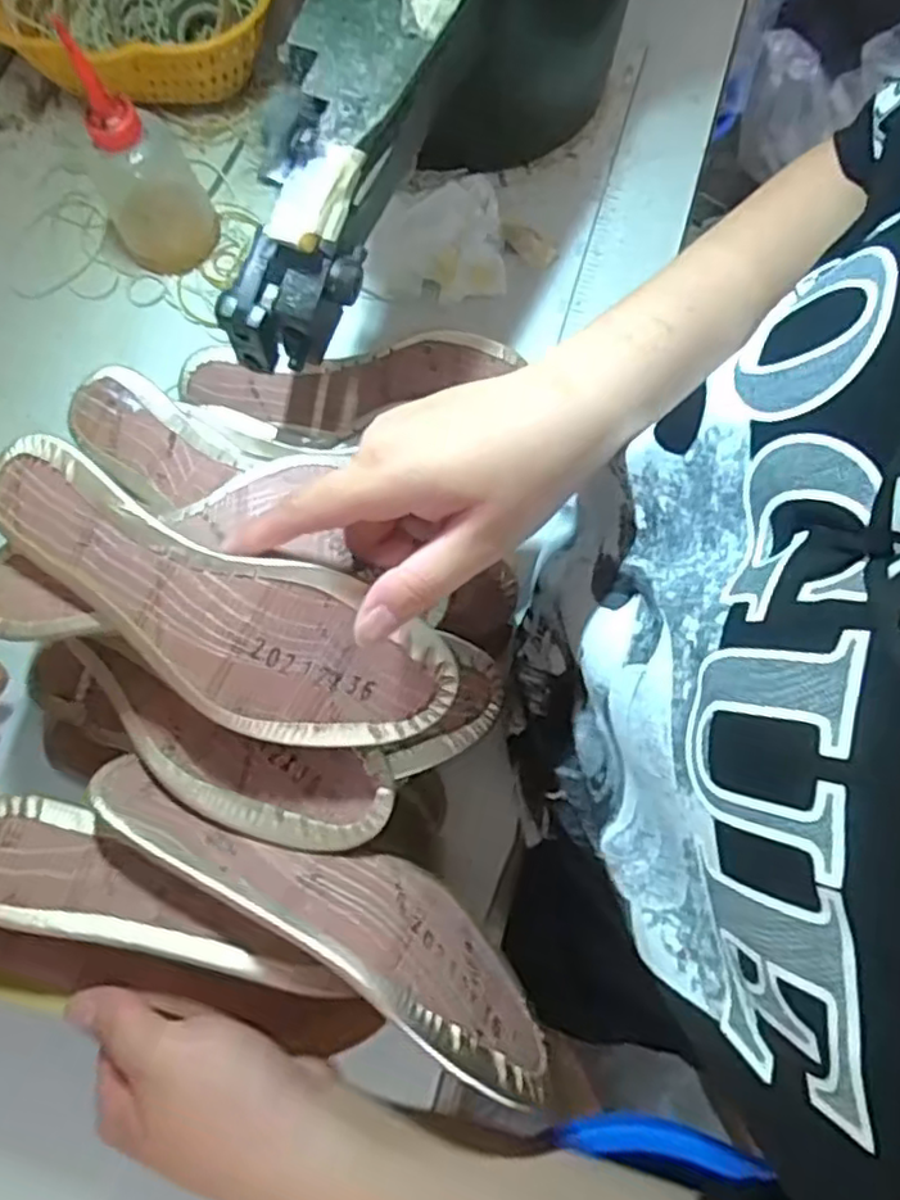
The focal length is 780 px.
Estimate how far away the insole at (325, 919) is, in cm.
33.0
